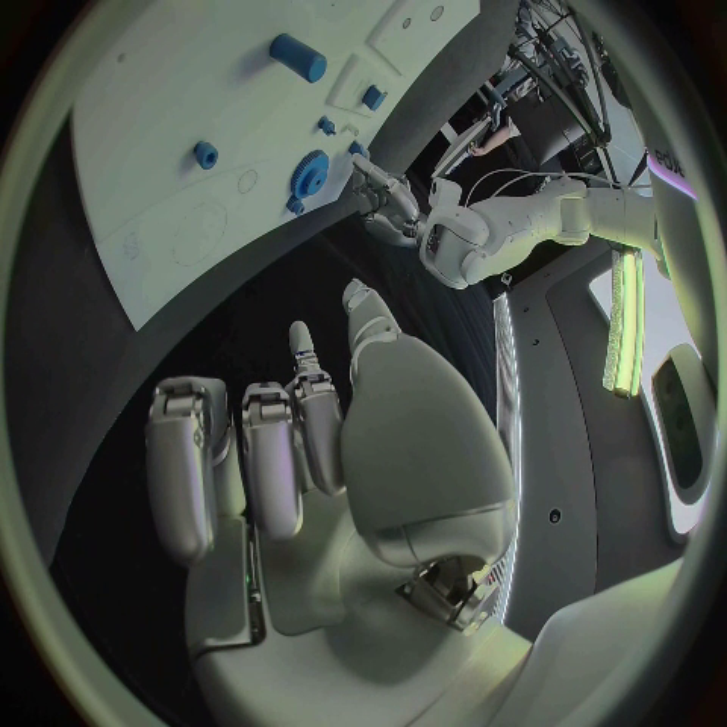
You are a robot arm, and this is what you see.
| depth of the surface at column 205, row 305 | 24.9cm |
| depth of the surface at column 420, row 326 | 115.5cm |
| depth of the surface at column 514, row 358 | 169.9cm |
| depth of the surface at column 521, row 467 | 107.4cm |
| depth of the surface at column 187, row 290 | 19.1cm |
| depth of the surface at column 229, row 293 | 29.8cm |
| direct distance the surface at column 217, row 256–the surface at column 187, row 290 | 5.2cm |
